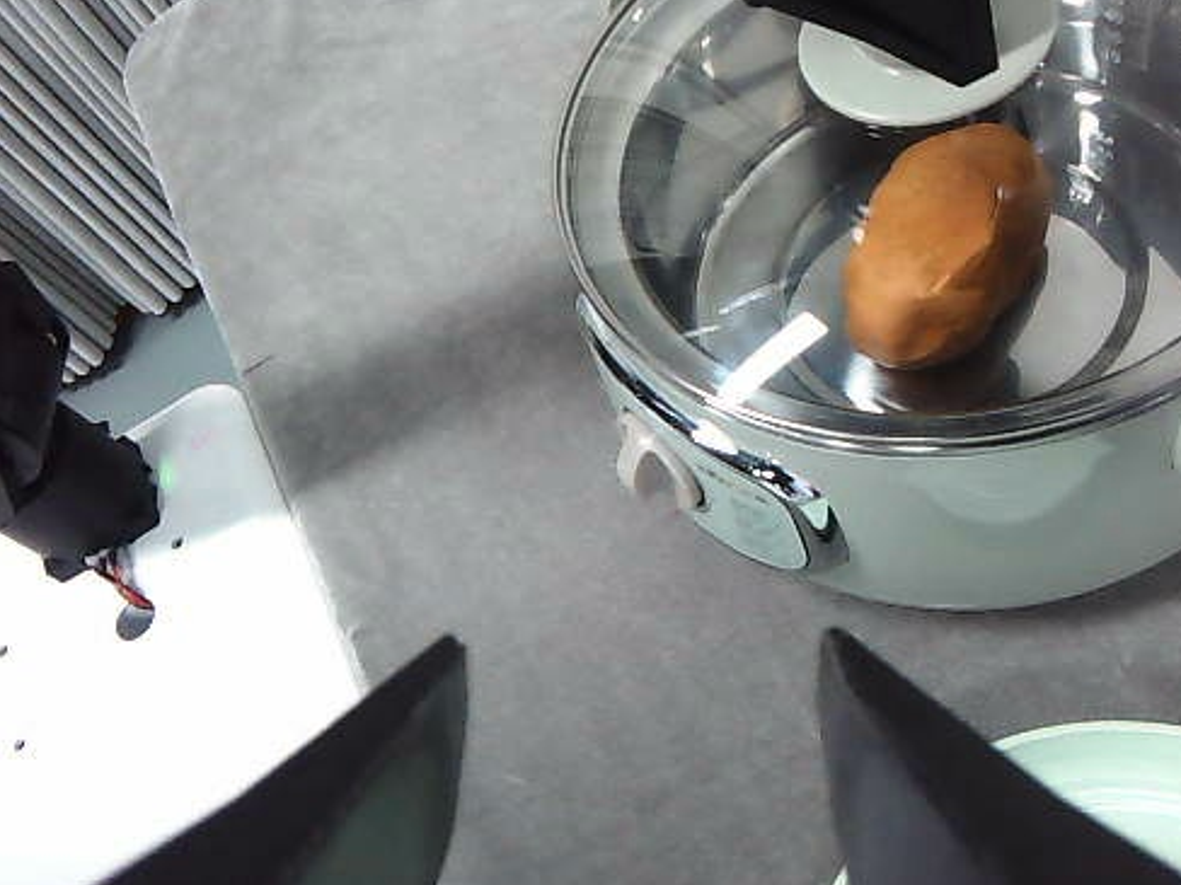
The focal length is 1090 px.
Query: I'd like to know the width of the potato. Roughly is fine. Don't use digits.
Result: Sixty-four millimetres.
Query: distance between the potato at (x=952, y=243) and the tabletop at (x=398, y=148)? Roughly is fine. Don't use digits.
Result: Three hundred fifty-five millimetres.
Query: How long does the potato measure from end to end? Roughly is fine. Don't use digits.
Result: Ninety millimetres.
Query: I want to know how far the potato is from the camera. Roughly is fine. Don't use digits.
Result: Three hundred fifty millimetres.
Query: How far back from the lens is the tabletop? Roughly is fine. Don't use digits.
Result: Six hundred three millimetres.
